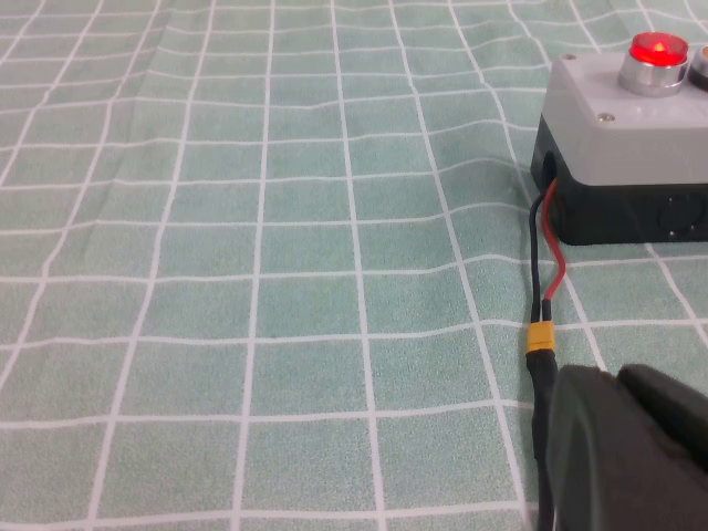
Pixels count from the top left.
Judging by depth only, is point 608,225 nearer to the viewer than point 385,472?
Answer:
no
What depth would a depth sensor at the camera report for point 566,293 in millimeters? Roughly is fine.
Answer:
301 mm
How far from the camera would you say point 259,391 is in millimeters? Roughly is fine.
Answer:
274 mm
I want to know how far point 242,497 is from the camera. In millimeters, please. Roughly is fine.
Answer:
240 mm
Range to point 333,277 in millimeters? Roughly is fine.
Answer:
323 mm
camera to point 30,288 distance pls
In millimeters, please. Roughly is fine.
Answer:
335 mm
